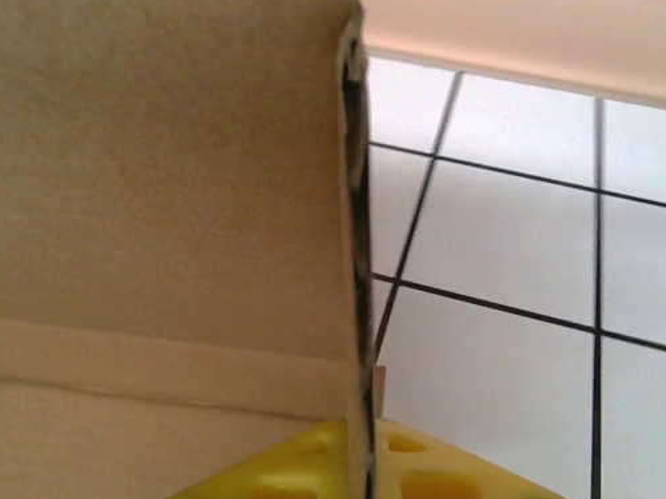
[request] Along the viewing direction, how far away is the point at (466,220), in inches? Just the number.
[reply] 11.6
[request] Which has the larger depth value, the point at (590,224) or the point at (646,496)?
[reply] point at (590,224)
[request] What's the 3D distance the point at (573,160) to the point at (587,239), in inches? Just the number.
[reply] 2.6
